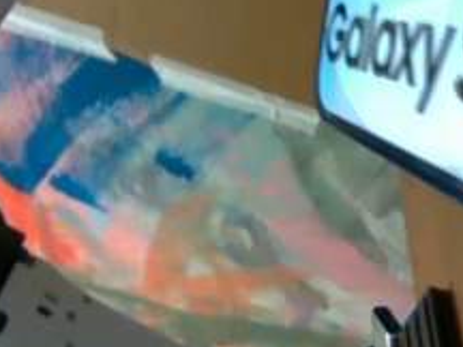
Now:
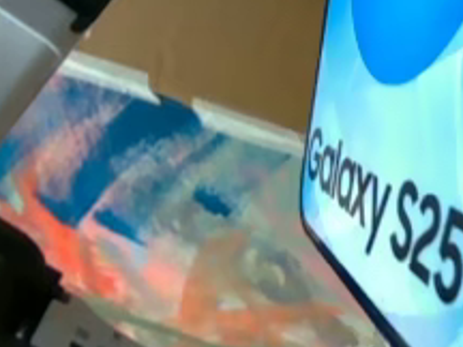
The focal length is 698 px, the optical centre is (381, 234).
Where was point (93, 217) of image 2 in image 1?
[49, 182]
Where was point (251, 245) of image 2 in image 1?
[217, 208]
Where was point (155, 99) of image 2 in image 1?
[111, 57]
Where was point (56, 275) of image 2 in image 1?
[19, 236]
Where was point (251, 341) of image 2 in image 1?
[219, 307]
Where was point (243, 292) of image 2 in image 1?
[209, 256]
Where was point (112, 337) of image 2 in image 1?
[82, 300]
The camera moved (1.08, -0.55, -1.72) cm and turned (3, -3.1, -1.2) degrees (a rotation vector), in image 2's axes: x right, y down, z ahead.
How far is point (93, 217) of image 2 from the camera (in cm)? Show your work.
Same point in image 1: (49, 182)
Lens distortion: small
With the camera's turn undone = (49, 182) rotated by (-3, 3.1, 1.2) degrees = (96, 213)
Disparity in y = 213 - 217 = -4 px, too small to triangulate
Depth by eye ~ 105.5 cm
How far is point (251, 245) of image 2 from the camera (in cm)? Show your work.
Same point in image 1: (217, 208)
Lens distortion: small
With the camera's turn undone = (217, 208) rotated by (-3, 3.1, 1.2) degrees = (257, 242)
Disparity in x = 257 - 251 = 6 px, too small to triangulate
Depth by eye ~ 107.4 cm
